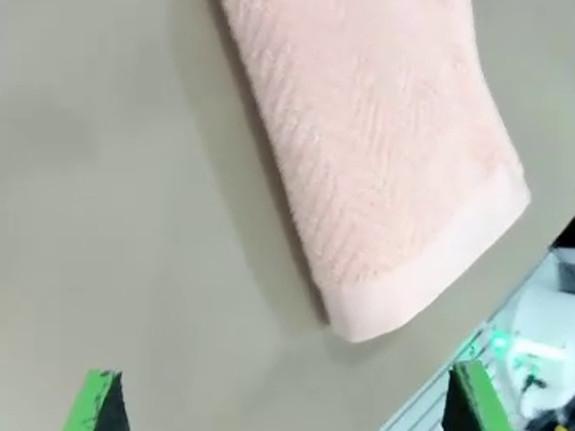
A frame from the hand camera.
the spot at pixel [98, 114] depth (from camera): 11 inches
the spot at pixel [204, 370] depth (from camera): 13 inches
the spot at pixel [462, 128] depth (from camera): 16 inches
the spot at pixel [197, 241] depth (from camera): 13 inches
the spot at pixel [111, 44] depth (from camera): 11 inches
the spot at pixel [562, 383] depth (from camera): 31 inches
